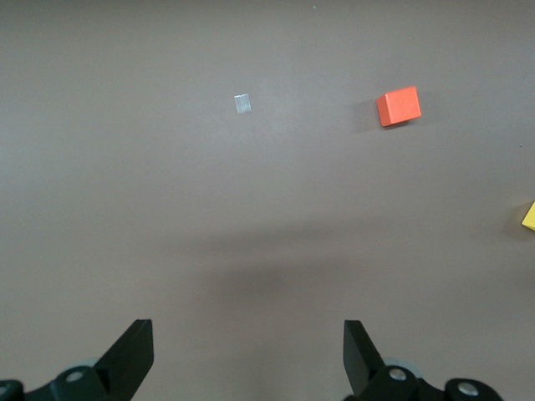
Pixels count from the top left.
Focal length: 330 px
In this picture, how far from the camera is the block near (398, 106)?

51.5cm.

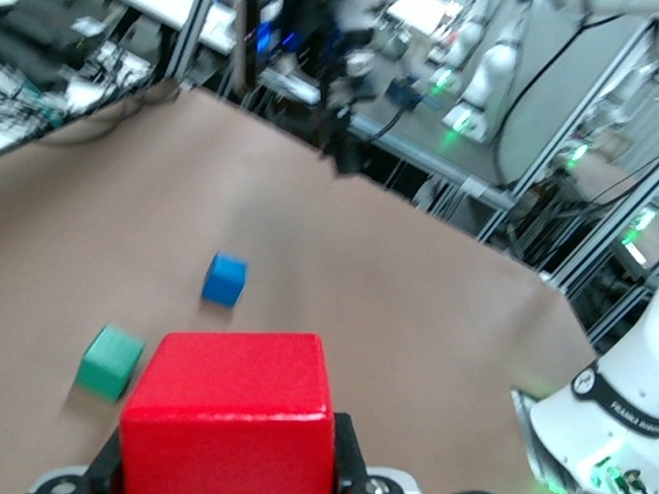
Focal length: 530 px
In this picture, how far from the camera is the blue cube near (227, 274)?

74.7cm.

